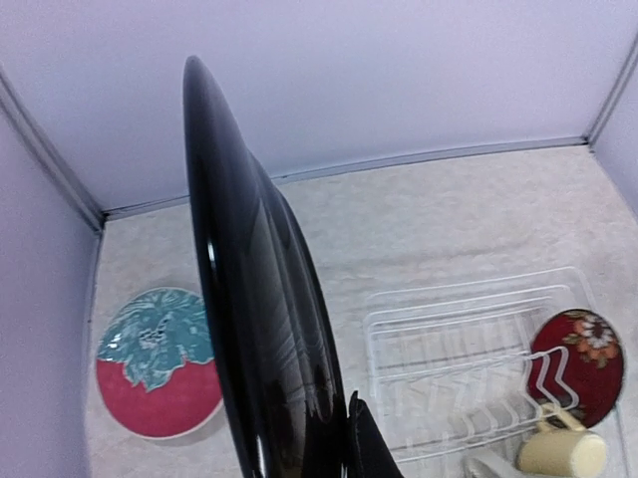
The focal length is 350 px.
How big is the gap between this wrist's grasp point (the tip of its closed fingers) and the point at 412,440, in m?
0.38

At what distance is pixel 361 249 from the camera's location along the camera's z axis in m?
0.55

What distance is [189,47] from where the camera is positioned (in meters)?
0.42

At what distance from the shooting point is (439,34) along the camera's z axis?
46.4 cm

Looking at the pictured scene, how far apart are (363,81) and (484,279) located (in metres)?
0.37

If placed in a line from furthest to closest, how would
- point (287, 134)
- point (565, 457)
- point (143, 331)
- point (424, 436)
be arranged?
point (287, 134), point (143, 331), point (424, 436), point (565, 457)

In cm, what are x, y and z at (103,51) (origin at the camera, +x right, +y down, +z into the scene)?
(-30.4, -26.4, 37.8)

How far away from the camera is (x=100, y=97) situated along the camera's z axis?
1.430 feet

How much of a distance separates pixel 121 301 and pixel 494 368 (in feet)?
1.92

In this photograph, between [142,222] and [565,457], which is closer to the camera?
[565,457]

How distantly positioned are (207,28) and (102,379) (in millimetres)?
506

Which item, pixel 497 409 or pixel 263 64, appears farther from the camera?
pixel 263 64

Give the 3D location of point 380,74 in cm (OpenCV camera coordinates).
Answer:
(9.6, -26.5, 51.7)

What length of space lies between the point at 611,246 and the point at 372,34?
1.944ft

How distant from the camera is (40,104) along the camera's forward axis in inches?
15.91

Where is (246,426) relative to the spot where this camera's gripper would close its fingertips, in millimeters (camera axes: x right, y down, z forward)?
(-12, -24, -49)

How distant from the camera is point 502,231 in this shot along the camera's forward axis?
55.7 cm

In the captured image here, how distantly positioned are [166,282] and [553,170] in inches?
31.05

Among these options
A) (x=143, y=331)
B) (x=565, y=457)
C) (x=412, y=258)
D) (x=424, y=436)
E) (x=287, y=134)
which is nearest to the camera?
(x=565, y=457)

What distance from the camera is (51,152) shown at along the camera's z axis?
0.48 meters

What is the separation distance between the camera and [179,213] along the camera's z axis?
606 mm

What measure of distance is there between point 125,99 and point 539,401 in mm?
734

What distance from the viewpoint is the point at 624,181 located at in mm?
623

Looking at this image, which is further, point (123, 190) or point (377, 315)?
point (123, 190)

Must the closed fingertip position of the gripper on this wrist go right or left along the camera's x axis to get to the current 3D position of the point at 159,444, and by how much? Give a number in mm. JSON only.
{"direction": "left", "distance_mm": 222}

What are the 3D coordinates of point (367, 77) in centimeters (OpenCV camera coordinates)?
(7.5, -25.9, 51.8)

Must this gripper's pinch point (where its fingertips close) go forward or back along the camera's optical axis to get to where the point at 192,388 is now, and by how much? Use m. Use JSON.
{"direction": "forward", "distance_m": 0.312}
